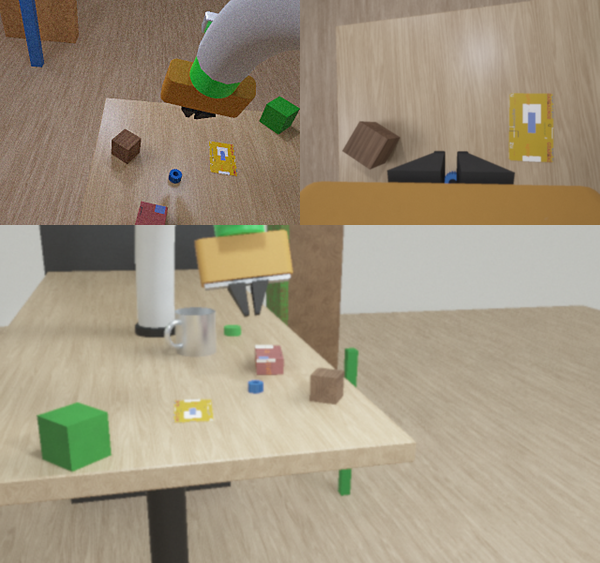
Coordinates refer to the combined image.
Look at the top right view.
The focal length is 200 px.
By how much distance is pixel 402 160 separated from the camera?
0.898ft

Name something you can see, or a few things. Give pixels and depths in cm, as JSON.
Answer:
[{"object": "card", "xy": [531, 127], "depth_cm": 25.7}, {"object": "cube", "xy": [370, 144], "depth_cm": 23.7}]

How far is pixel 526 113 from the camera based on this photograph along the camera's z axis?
0.848 feet

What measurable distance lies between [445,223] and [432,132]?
209 millimetres

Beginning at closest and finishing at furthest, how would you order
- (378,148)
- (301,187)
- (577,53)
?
(378,148), (577,53), (301,187)

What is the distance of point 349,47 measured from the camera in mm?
294

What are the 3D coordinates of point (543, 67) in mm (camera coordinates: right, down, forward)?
(120, -58, 261)

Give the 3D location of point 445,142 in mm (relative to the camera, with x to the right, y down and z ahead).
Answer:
(-6, 39, 269)

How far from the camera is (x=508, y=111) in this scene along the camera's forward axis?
0.859 feet

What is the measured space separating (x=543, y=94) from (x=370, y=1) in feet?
4.454

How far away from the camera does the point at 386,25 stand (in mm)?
290

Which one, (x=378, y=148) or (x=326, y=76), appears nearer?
(x=378, y=148)

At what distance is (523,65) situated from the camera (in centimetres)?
26.4

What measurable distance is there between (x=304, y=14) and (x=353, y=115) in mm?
1456

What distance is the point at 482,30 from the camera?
0.897 feet

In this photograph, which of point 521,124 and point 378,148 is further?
point 521,124

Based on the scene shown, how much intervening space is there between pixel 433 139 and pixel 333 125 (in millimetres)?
1193

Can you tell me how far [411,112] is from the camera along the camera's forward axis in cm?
27.7
